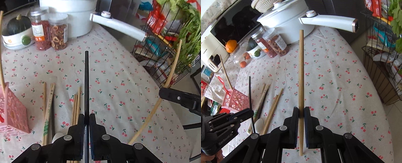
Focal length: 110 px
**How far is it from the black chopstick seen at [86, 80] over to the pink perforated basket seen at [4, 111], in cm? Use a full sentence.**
Measured point to point, the black chopstick seen at [86, 80] and the pink perforated basket seen at [4, 111] are 13.0 cm apart.

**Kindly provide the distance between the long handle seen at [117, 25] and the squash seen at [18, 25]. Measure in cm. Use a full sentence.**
As the crow flies, the long handle seen at [117, 25] to the squash seen at [18, 25] is 35.1 cm.

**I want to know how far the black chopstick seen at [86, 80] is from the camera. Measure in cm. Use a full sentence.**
From the look of it, the black chopstick seen at [86, 80] is 14.4 cm from the camera.

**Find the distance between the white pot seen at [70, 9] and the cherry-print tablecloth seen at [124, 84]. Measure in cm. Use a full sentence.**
Taking depth into account, the white pot seen at [70, 9] and the cherry-print tablecloth seen at [124, 84] are 28.9 cm apart.

